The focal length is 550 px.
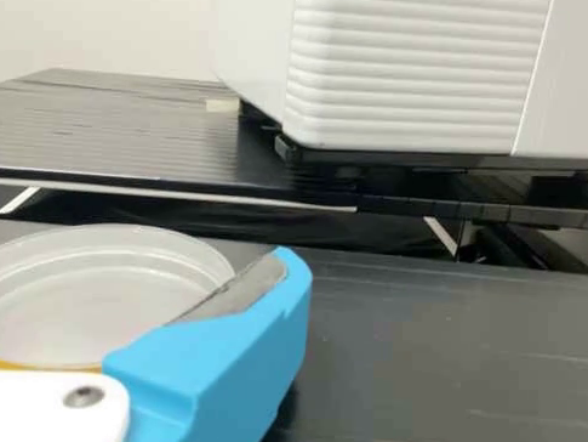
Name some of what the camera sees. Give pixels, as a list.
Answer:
- dish (93, 296)

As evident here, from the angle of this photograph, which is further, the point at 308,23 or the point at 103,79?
the point at 103,79

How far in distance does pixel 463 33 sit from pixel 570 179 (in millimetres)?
204

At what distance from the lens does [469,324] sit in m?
0.210

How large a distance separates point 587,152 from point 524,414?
0.694 ft

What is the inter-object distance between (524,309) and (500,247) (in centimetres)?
37.8

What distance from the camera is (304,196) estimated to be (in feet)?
1.203

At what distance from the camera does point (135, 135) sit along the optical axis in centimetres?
47.8

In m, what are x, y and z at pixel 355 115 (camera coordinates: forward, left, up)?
(0.288, -0.032, 0.055)

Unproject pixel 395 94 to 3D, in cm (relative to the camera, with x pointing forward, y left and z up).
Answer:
(28.8, -5.3, 6.6)

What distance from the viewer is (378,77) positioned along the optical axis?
0.927 feet

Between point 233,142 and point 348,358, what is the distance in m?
0.334

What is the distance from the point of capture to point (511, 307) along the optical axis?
225mm

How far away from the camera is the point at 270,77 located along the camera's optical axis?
1.165 feet

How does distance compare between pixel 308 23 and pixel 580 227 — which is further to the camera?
pixel 580 227

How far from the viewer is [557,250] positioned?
48.5 cm

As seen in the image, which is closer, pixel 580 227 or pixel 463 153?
pixel 463 153

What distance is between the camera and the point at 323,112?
11.15 inches
